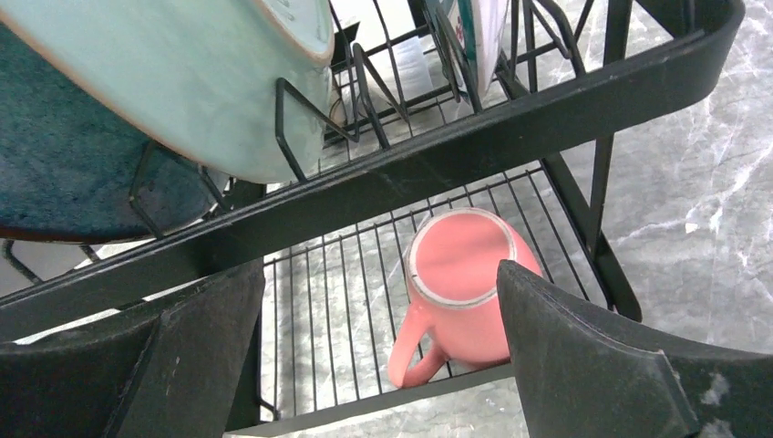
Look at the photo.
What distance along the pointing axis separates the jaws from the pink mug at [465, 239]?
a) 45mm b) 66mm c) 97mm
a)

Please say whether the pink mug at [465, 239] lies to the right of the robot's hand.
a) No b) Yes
b)

